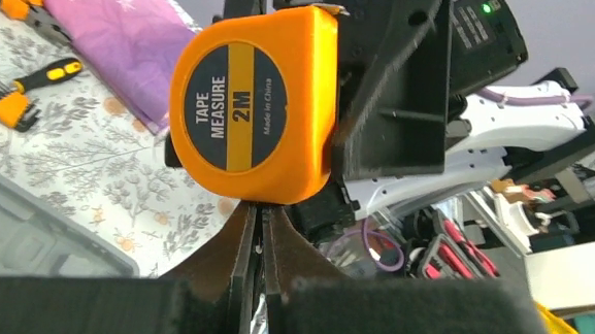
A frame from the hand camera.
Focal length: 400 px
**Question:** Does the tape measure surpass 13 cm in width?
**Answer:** Nope.

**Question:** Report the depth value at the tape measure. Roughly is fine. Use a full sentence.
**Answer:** The tape measure lies at roughly 13 cm from the camera.

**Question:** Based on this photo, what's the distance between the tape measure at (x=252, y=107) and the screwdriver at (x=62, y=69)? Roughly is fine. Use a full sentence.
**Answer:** The 3D distance between the tape measure at (x=252, y=107) and the screwdriver at (x=62, y=69) comes to 42 cm.

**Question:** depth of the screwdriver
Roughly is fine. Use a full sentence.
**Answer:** In this image, the depth of the screwdriver is roughly 46 cm.

